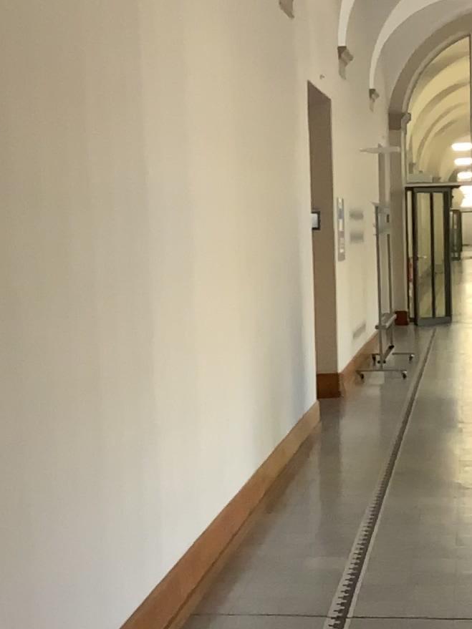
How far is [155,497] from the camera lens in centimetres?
445

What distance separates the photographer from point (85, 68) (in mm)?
3625

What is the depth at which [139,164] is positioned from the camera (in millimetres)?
4234

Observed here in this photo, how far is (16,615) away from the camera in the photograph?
303 cm

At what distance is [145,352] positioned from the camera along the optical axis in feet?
14.1

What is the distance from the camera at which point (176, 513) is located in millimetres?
4821
